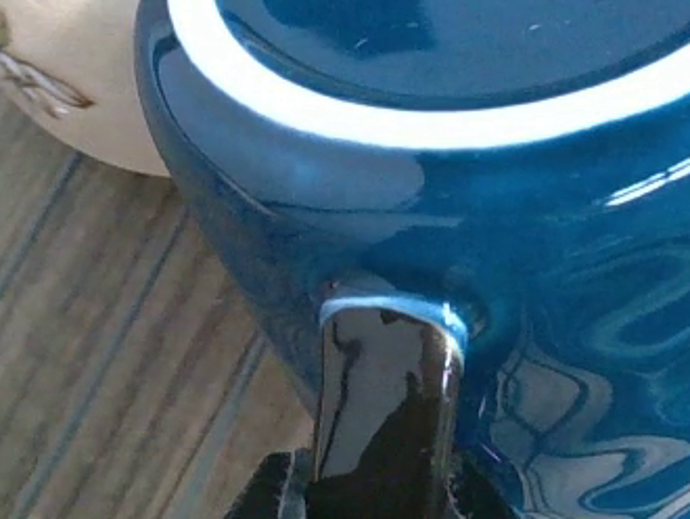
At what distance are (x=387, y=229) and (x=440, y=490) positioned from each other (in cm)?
2.4

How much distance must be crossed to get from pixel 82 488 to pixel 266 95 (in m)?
0.15

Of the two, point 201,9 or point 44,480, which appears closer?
point 201,9

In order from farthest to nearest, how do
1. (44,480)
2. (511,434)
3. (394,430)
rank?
(44,480)
(511,434)
(394,430)

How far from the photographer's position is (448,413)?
75 millimetres

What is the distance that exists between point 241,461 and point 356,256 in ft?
0.44

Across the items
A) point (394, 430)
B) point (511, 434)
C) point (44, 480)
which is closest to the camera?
point (394, 430)

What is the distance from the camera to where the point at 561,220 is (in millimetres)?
71

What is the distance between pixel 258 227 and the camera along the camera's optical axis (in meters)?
0.08

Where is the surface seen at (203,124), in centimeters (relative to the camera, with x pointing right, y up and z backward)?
(-1.5, 1.4, -8.5)

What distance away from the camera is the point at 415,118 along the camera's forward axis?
0.08m

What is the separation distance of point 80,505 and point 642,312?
0.16 meters

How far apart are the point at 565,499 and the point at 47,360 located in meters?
0.14

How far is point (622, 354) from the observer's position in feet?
0.28

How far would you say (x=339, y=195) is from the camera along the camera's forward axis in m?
0.08

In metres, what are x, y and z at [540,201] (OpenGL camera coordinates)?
(0.017, 0.005, -0.071)

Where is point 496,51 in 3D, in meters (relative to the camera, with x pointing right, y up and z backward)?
(0.015, 0.021, -0.082)

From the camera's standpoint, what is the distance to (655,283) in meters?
0.08

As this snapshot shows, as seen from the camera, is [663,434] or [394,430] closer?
[394,430]

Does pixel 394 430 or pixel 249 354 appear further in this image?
pixel 249 354

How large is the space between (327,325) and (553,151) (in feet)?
0.08

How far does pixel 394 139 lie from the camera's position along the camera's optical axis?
0.248 ft

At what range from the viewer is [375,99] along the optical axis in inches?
3.15
